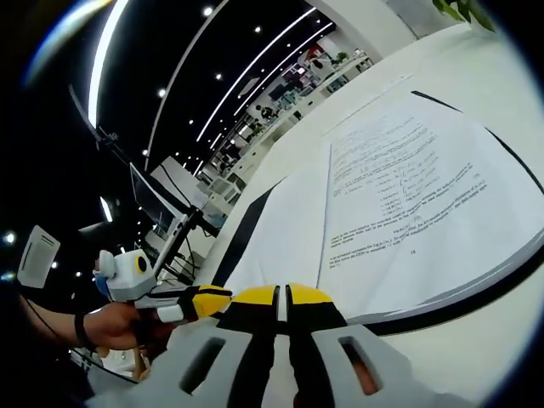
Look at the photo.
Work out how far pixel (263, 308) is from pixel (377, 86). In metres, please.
about 0.548 m
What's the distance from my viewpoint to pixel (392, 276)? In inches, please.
about 3.4 in
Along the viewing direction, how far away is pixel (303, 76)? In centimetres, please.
about 381.0 cm
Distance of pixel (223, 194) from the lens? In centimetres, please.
about 335.8 cm
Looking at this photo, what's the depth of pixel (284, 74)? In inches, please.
about 154.8 in
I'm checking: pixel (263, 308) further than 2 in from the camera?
yes
